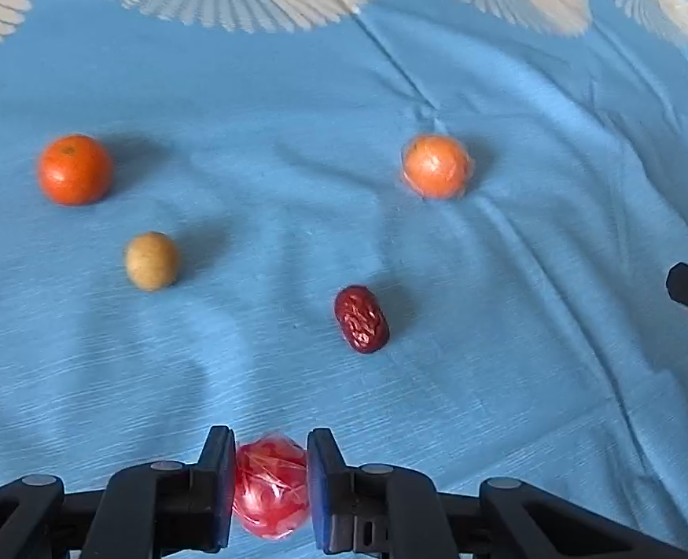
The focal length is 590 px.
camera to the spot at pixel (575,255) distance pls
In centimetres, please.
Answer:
35.3 cm.
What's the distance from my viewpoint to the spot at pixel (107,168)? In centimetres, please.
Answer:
27.6 cm.
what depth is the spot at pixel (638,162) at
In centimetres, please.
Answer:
42.5 cm.
